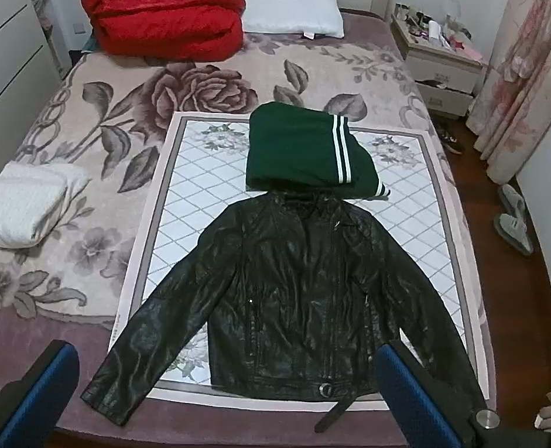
**Question:** What's the depth of the surface at (x=209, y=386) in this frame in m?
**Answer:** 0.65 meters

**Question:** What's the depth of the surface at (x=21, y=96) in this frame in m?
**Answer:** 1.52 meters

**Question:** What's the depth of the surface at (x=188, y=21) in this frame in m?
**Answer:** 1.15 meters

**Question:** What's the depth of the surface at (x=14, y=32) in this frame in m?
**Answer:** 1.34 meters

